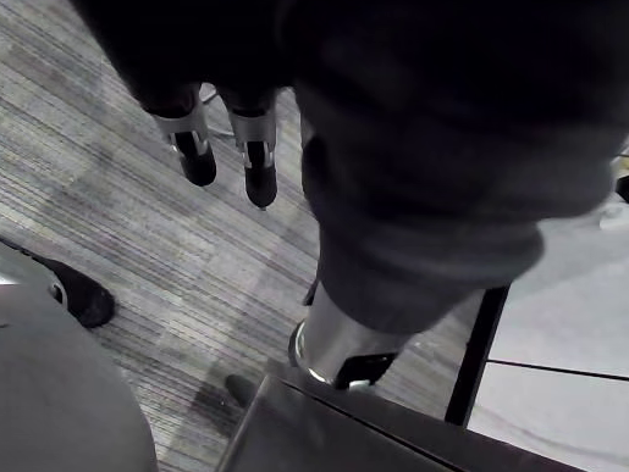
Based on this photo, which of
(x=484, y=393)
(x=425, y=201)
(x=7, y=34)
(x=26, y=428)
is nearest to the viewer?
(x=425, y=201)

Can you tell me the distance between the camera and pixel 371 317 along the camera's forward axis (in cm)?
10.9

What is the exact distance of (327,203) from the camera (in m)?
0.08

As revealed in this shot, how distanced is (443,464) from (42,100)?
0.66 metres

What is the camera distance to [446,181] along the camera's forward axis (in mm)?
58

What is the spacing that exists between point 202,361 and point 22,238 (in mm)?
315

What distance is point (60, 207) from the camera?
0.54 meters

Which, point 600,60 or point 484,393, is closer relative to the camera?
point 600,60

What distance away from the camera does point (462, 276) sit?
80 mm

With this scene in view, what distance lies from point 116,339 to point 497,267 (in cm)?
59.6

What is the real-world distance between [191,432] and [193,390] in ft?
0.20

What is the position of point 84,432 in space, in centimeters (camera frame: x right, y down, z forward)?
(-10.0, 8.6, 15.9)

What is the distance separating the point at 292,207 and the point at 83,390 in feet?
1.75

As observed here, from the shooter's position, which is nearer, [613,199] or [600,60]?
[600,60]

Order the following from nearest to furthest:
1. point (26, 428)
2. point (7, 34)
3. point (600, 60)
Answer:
point (600, 60) < point (26, 428) < point (7, 34)

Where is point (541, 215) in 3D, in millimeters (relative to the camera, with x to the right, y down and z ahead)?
(39, -4, 64)

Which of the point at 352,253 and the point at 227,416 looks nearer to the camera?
the point at 352,253

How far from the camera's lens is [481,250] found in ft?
0.24

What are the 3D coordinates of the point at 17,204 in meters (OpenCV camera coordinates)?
(-0.419, -0.045, 0.516)

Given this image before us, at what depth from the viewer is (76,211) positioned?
0.55 m

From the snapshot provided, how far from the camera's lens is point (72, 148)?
1.785 feet

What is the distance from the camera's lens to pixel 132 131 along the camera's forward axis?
0.58m

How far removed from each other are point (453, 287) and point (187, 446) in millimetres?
623
